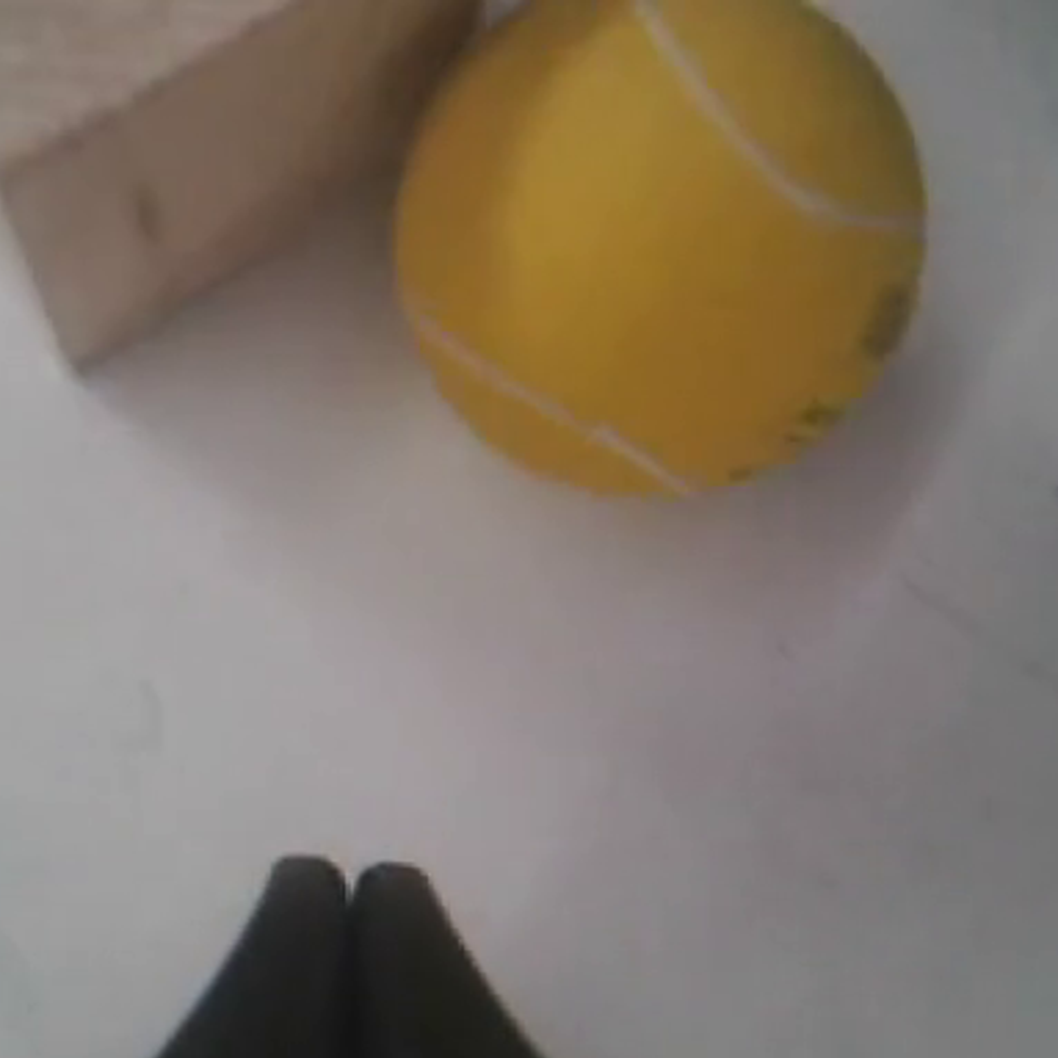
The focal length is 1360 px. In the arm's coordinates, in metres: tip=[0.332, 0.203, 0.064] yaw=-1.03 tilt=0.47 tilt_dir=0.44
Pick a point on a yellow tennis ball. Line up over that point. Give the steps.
Yellow tennis ball: at (664, 208)
Spot straight below the gripper: (314, 897)
Error right in the image ≈ 0.031 m
Error up in the image ≈ 0.073 m
Image right, in the arm's axes = (cos(yaw), sin(yaw)) = (cos(-1.03), sin(-1.03)) = (0.515, -0.857)
Image up, in the arm's axes = (-sin(yaw), cos(yaw)) = (0.857, 0.515)
Move = error right × image right + error up × image up = 0.031 × (0.515, -0.857) + 0.073 × (0.857, 0.515) = (0.079, 0.011) m
Target = tip + move = (0.332, 0.203) + (0.079, 0.011) = (0.411, 0.214) m
Length of the move = √(0.079² + 0.011²) = 0.080 m
Already lined up (within 0.02 m)? 0.080 ≥ 0.02, so no
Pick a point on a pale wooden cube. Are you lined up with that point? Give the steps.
Pale wooden cube: at (142, 145)
Spot straight below the gripper: (314, 897)
Error right in the image ≈ -0.020 m
Error up in the image ≈ 0.079 m
Image right, in the arm's axes = (cos(yaw), sin(yaw)) = (cos(-1.03), sin(-1.03)) = (0.515, -0.857)
Image up, in the arm's axes = (-sin(yaw), cos(yaw)) = (0.857, 0.515)
Move = error right × image right + error up × image up = -0.020 × (0.515, -0.857) + 0.079 × (0.857, 0.515) = (0.057, 0.058) m
Target = tip + move = (0.332, 0.203) + (0.057, 0.058) = (0.389, 0.261) m
Length of the move = √(0.057² + 0.058²) = 0.081 m
Lined up (within 0.02 m)? 0.081 ≥ 0.02, so no
